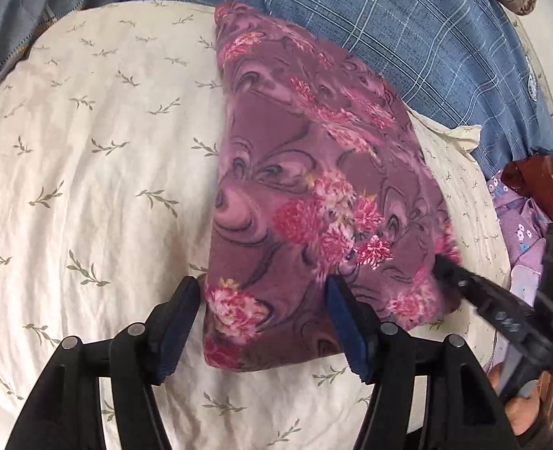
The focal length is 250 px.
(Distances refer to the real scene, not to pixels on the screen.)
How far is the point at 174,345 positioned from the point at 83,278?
0.060 metres

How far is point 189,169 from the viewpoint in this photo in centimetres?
14.4

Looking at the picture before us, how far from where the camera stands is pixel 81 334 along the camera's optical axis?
79mm

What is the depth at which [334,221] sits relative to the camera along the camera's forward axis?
117mm

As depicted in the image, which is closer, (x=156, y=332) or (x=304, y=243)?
(x=156, y=332)

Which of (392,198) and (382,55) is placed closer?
(392,198)

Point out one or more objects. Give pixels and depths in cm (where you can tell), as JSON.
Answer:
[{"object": "lilac flowered cloth", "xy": [523, 219]}, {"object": "grey-blue cloth", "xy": [3, 15]}, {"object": "blue plaid sheet", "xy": [415, 35], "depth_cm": 28.9}, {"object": "dark red bag", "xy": [543, 183]}]

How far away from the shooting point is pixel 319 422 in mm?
128

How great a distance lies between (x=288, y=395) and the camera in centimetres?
12.8

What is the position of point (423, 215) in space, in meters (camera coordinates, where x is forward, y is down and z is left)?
(0.159, -0.006, -0.108)

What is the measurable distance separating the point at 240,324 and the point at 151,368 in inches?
1.56

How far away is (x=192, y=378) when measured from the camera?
4.19 inches

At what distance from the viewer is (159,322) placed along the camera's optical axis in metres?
0.076

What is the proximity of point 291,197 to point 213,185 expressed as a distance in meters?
0.061

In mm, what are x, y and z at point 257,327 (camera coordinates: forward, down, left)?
(94, 41, 7)

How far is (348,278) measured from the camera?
0.118 meters

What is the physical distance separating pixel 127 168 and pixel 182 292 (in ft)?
0.275

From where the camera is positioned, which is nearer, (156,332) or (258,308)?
(156,332)
